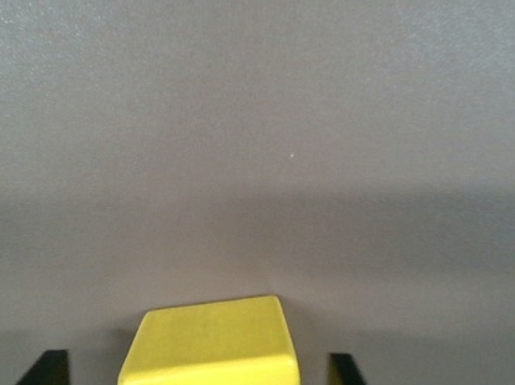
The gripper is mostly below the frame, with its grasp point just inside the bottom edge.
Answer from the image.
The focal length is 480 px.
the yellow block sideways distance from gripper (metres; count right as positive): +0.003
